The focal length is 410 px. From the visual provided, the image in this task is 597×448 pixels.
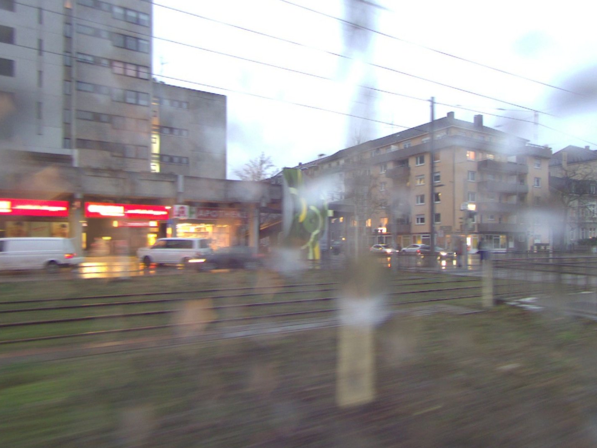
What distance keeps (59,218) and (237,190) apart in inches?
595

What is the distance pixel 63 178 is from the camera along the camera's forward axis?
94.4ft

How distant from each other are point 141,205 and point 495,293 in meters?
29.3

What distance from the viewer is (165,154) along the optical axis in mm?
52838

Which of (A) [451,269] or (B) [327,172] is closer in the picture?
(A) [451,269]

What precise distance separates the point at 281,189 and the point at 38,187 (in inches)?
753

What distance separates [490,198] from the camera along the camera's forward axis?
56122 mm

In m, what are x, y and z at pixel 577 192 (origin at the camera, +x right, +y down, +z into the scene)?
(47.66, -5.22, 70.24)

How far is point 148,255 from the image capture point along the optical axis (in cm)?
2805

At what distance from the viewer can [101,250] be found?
3630cm

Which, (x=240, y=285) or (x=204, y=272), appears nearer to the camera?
(x=240, y=285)

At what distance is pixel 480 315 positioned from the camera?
7318 millimetres

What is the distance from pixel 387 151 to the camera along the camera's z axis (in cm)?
6520

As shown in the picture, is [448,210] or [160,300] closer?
[160,300]

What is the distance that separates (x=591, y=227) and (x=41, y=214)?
80830mm

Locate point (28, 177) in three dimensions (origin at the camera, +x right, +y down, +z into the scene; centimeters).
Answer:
(-1824, -304, 2776)

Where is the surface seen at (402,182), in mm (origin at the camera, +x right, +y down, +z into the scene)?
(15430, -5812, 61079)

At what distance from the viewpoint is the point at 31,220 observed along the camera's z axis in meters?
33.8

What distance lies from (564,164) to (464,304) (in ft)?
286

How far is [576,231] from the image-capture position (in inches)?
2773

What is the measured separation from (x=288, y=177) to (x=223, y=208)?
21.9ft

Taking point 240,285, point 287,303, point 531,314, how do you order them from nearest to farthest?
point 531,314, point 287,303, point 240,285

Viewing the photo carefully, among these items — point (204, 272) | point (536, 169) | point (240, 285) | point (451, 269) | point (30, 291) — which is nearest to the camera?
point (30, 291)
